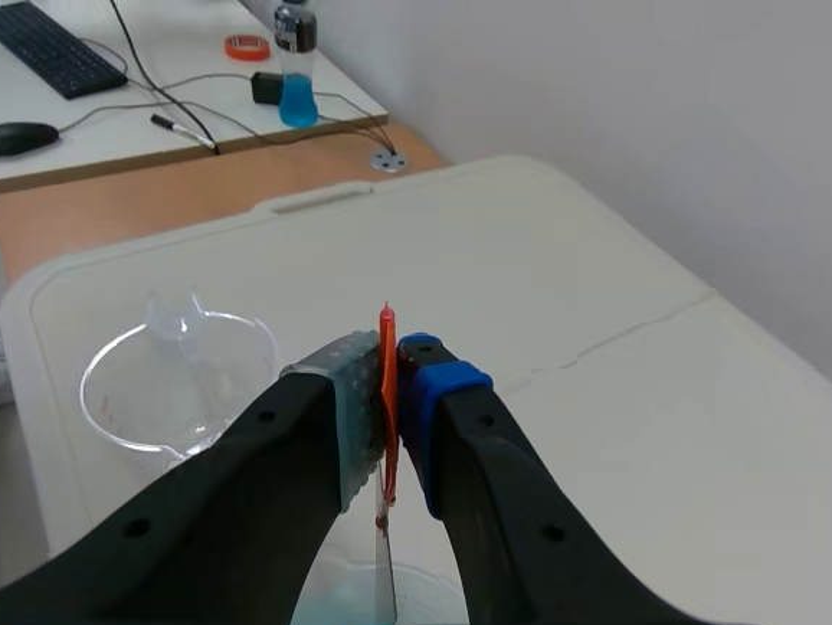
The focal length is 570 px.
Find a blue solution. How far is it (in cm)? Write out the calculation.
Pixel: (297, 104)
Opposite edges: (298, 74), (298, 126)
Size in pixels = 126 - 74 = 52 px
Real size: about 8.6 cm
Depth = focal length * real size / size in pixels = 570 * 8.6 / 52 = 94.3 cm
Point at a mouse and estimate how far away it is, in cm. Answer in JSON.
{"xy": [9, 137], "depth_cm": 82.9}
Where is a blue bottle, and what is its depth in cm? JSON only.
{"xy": [297, 22], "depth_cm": 88.6}
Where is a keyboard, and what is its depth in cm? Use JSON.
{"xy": [28, 32], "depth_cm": 106.4}
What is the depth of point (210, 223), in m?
0.48
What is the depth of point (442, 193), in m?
0.57
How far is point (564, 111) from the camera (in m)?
0.76
